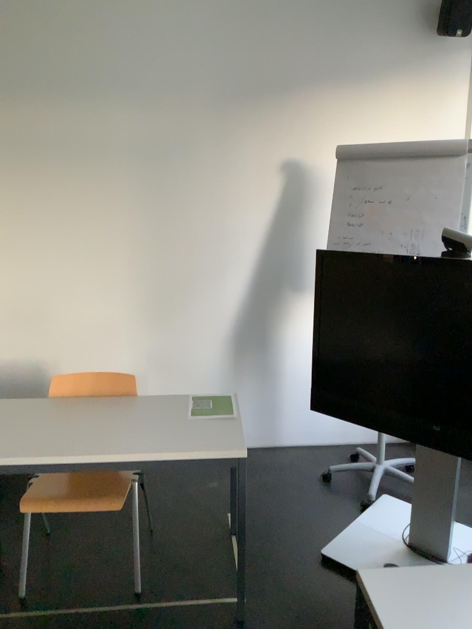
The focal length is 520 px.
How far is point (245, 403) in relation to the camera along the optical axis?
11.3 feet

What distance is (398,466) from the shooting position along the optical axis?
122 inches

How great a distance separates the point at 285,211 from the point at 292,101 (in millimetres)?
650

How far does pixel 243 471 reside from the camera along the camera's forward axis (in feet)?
10.4

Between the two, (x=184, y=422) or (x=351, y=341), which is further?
(x=351, y=341)

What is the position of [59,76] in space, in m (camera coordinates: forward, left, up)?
(2.95, 0.99, 1.31)

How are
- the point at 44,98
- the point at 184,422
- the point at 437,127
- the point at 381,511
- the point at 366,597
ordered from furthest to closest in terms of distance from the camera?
the point at 437,127
the point at 44,98
the point at 381,511
the point at 184,422
the point at 366,597

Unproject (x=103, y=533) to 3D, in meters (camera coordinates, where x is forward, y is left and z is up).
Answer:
(2.58, 0.65, -1.11)

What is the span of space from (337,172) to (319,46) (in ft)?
2.54

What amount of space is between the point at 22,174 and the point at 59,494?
6.12ft

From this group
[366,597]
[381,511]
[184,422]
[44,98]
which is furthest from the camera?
[44,98]

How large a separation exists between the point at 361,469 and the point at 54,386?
184 centimetres

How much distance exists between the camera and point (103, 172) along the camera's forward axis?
308 centimetres

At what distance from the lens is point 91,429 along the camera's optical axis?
6.84ft

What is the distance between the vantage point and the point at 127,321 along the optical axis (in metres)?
3.27

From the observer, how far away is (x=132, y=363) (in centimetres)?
332

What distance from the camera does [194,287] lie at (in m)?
3.28

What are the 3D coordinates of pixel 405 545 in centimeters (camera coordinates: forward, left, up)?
(249, -81, -113)

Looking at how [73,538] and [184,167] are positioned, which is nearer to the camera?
[73,538]

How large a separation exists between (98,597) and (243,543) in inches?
26.7

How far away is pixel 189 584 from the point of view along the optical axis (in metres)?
2.25

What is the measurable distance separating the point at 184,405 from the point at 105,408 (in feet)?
1.15

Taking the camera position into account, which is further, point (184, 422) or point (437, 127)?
point (437, 127)
